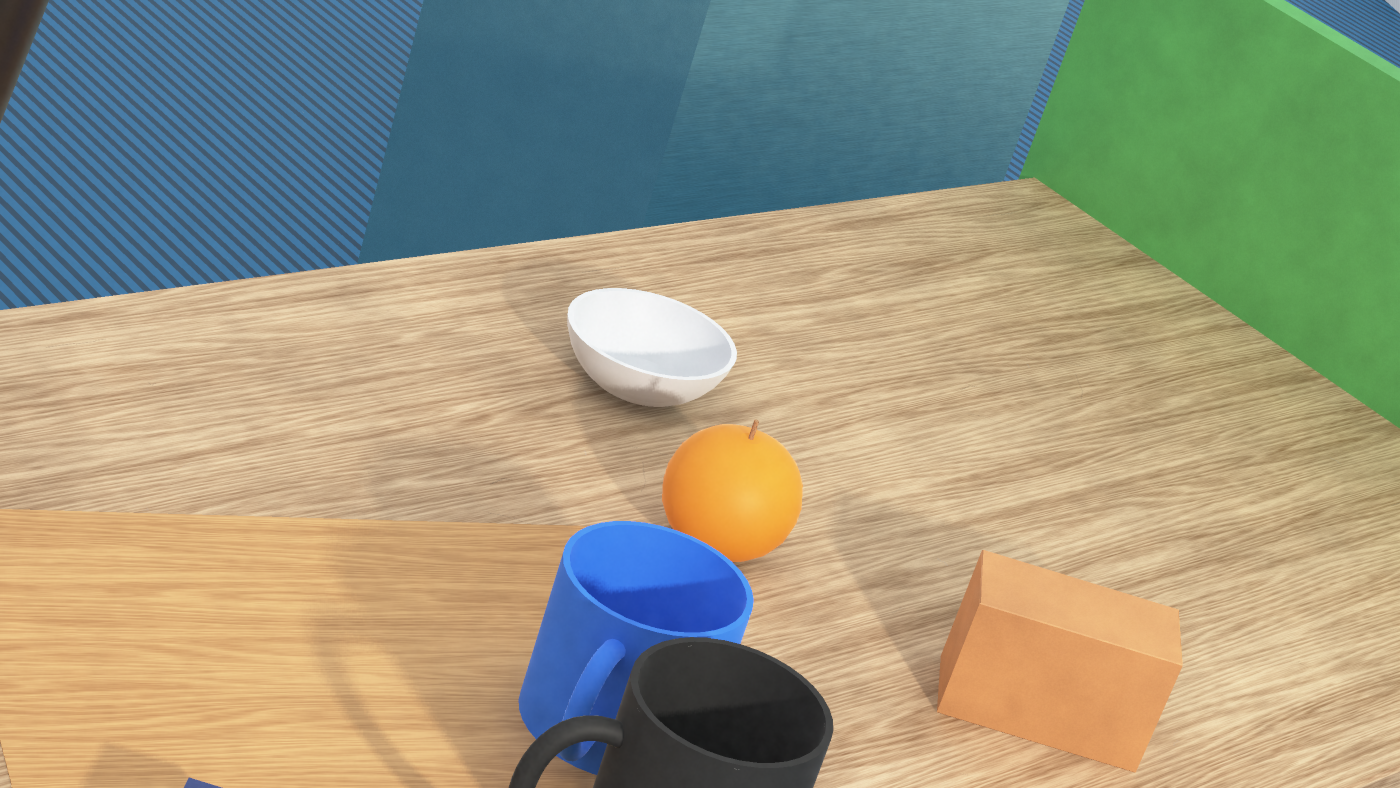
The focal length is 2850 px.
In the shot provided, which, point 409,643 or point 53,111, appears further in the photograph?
point 53,111

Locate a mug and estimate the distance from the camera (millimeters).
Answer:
(609, 643), 1180 millimeters

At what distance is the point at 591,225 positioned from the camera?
8.575 ft

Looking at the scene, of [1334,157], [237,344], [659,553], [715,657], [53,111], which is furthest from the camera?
[53,111]

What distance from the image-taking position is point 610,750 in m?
1.10

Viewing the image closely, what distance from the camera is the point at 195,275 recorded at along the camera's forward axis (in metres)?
3.46

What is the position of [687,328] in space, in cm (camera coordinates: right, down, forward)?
(-0.7, -3.6, 154.8)

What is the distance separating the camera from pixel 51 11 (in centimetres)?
399.8

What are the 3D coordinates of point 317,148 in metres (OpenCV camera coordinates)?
(-0.518, -0.332, 3.858)

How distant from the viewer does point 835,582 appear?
1.41m

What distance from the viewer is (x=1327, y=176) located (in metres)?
1.77

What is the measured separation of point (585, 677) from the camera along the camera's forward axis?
116.4 centimetres

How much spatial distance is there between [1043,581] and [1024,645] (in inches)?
1.56

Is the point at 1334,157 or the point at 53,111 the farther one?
the point at 53,111

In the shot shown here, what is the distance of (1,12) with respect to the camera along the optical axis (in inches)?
40.90

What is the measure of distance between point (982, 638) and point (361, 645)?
0.28 m

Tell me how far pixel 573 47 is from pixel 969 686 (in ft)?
4.50

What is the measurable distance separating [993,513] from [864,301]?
224mm

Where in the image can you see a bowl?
(648, 346)
